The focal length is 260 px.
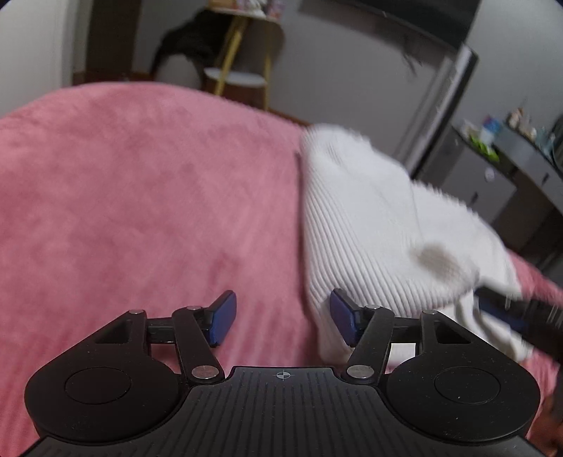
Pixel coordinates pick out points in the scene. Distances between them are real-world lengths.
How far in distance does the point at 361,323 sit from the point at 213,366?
0.220 feet

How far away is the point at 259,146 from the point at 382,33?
4.816ft

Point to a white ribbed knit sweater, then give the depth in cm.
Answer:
[369,224], 19.3 cm

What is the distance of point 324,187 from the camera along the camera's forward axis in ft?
0.737

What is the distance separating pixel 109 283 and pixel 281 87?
5.647 ft

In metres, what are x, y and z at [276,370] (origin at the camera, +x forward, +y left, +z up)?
(0.063, 0.002, -0.037)

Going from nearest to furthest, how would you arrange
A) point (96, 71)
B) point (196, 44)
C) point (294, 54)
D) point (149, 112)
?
point (149, 112) < point (196, 44) < point (294, 54) < point (96, 71)

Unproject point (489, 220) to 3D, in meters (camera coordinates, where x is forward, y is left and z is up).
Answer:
(1.109, -1.132, 0.068)

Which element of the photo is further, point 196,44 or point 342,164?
point 196,44

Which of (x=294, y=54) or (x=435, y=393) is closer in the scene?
(x=435, y=393)

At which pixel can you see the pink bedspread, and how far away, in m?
(140, 197), 0.212 m

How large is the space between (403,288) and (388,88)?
1610 mm

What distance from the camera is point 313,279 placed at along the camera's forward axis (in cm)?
16.9

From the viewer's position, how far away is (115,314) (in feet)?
0.456

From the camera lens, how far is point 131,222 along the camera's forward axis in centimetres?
19.1

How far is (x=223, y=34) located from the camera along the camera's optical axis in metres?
1.238

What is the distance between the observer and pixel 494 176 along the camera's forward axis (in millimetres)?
969

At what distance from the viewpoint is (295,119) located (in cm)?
166.6

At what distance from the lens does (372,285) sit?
0.490 ft
